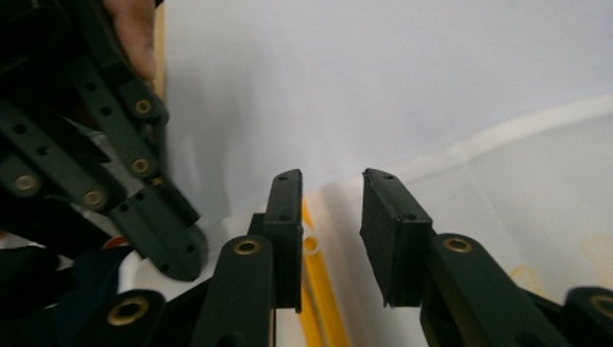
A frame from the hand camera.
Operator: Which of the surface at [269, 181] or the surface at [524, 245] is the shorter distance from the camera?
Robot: The surface at [524, 245]
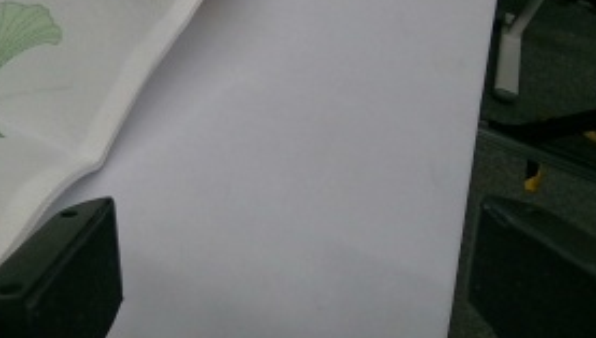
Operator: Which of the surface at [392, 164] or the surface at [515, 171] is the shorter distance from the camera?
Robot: The surface at [392, 164]
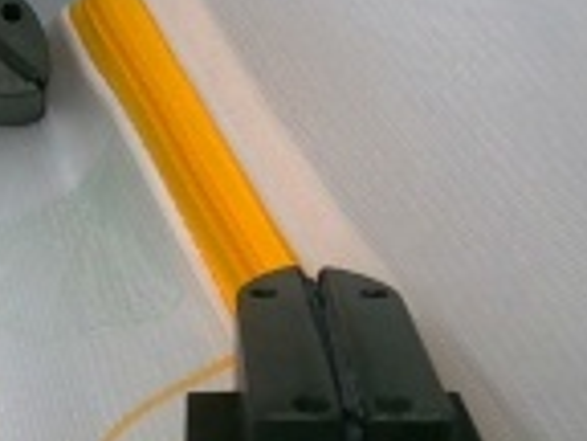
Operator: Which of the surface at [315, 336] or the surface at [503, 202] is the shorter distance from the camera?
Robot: The surface at [315, 336]
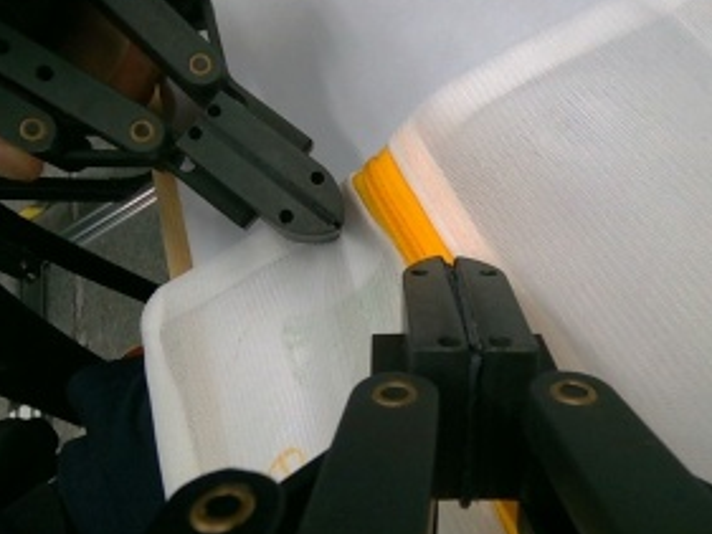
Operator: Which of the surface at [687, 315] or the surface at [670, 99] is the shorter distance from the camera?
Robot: The surface at [687, 315]
